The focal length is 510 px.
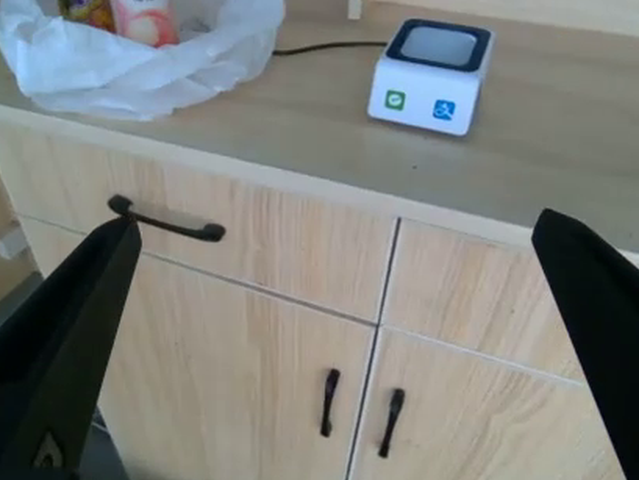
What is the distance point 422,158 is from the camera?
424 millimetres

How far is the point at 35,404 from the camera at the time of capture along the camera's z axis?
0.07m

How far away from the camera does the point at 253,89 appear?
0.49 metres

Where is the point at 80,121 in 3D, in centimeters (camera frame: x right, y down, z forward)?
(-19.9, -9.9, 41.7)

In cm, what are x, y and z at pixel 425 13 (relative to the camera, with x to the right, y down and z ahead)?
(13.2, -28.2, 64.2)

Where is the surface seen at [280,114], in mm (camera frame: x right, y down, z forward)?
(-35, -112, 456)

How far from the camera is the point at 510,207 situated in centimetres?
39.0

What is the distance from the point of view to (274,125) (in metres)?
0.44

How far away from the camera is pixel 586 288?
104 millimetres

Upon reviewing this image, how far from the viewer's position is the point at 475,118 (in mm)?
481

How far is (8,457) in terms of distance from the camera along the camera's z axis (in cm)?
6.2

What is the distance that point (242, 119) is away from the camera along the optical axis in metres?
0.45
